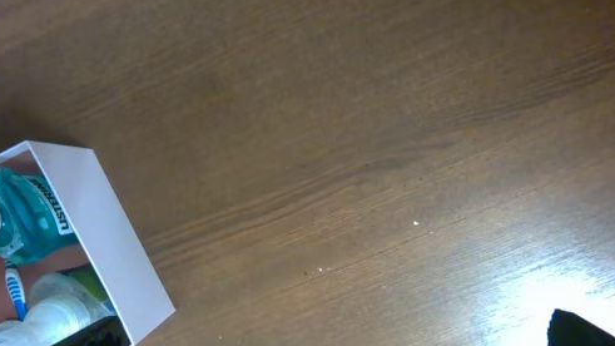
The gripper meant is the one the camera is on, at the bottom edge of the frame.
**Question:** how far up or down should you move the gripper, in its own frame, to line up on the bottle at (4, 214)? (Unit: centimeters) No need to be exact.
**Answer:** down: 6 cm

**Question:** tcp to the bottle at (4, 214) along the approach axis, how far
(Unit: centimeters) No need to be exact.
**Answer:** around 18 cm

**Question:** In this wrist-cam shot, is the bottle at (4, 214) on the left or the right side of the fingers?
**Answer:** left

